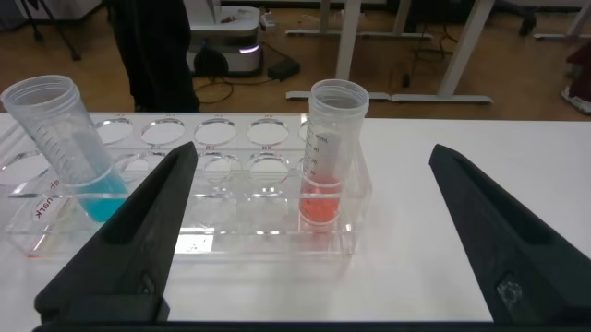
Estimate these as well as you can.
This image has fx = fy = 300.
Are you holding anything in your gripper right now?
No, my gripper's dark fingers are open with nothing held between them.
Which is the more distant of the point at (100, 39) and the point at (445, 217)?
the point at (100, 39)
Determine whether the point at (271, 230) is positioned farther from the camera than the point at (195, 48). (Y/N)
N
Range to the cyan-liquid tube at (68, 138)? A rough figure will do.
roughly 154 mm
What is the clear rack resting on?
On a white tabletop.
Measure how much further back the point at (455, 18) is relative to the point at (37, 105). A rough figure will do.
roughly 2484 mm
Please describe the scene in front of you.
A clear plastic rack stands on a white table, holding two translucent tubes, one with blue liquid at the left and one with reddish liquid at the right. The left tube leans at an angle while the right one is close to upright. Behind the table there is a brown floor with pale table legs, cables and some equipment.
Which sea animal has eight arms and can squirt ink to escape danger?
An octopus has eight arms and can squirt ink.
